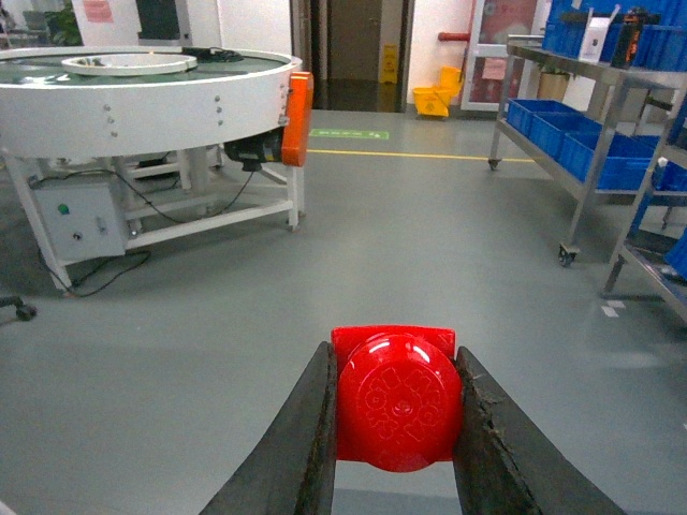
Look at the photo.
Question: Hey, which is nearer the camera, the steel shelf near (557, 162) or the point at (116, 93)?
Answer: The point at (116, 93) is nearer.

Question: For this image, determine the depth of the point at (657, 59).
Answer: It's roughly 2.0 metres from the lens.

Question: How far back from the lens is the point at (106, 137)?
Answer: It's roughly 1.5 metres from the lens.

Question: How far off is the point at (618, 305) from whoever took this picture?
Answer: Depth: 1.9 metres.

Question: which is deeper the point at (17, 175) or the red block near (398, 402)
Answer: The point at (17, 175) sits farther back.

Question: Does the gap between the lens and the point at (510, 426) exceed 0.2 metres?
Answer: No.

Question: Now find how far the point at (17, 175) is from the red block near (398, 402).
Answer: The distance is about 1.9 metres.

